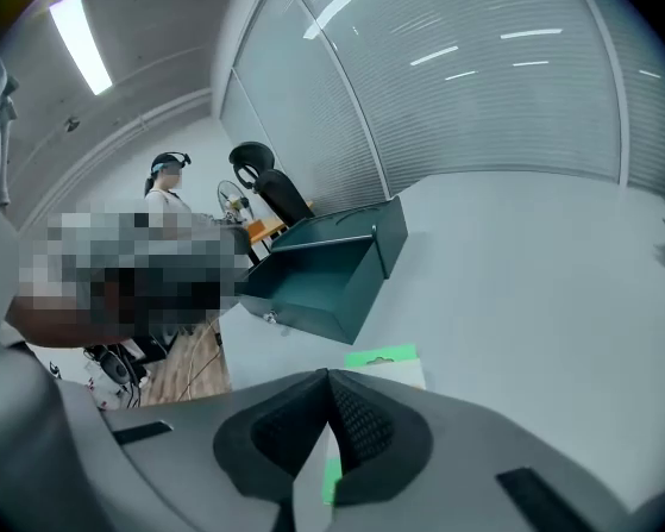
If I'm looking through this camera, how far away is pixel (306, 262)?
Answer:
The range from the camera to pixel (306, 262) is 349 mm.
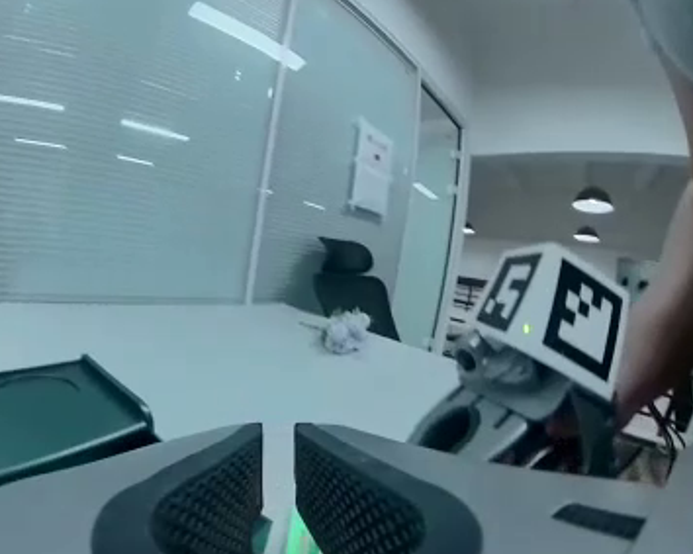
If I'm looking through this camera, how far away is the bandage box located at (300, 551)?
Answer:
The range from the camera to the bandage box located at (300, 551) is 172 mm.
